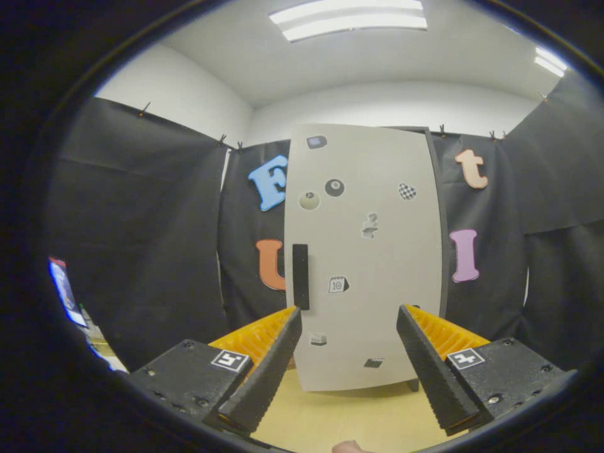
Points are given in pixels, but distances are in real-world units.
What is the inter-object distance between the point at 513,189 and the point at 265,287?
1622mm

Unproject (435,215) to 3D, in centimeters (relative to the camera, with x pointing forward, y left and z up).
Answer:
(42.3, -32.8, 3.3)

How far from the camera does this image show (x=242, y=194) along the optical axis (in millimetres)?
1437

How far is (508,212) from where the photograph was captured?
2.031 feet

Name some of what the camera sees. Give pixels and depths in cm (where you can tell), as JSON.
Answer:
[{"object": "tall pale grey shoe cabinet", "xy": [369, 264], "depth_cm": 43.6}, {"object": "black vertical handle", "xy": [299, 277]}, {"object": "light wooden floor", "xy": [337, 421]}]

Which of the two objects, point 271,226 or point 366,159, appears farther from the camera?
point 271,226

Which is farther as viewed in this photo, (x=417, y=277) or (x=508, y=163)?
(x=508, y=163)

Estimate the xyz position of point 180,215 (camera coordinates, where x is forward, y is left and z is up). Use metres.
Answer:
(1.124, 0.795, 0.080)

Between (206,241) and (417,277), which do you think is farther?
(206,241)

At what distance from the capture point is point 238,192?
143.9 cm

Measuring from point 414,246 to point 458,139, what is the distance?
1.031 metres

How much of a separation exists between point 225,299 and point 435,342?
150.2 cm

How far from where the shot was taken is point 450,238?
0.796 m

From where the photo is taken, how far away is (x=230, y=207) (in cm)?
141.4

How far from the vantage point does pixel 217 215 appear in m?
1.372

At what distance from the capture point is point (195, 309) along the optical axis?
1.086m

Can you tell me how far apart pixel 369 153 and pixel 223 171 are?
1.286m

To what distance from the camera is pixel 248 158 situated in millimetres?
1495
